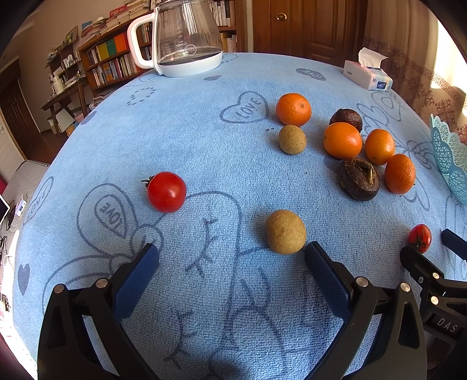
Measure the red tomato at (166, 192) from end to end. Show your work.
Real size: about 2.9 cm
Endpoints: (160, 172), (173, 212)
Size in pixels = sqrt((173 - 160)^2 + (212 - 172)^2) = 42 px
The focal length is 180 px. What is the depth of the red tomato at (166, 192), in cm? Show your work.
Depth = focal length * real size / size in pixels = 180 * 2.9 / 42 = 12.4 cm
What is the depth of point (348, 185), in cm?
12.3
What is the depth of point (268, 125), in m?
0.185
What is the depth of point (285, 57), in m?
0.366
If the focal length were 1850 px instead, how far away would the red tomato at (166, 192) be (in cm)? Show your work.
Depth = focal length * real size / size in pixels = 1850 * 2.9 / 42 = 127.7 cm
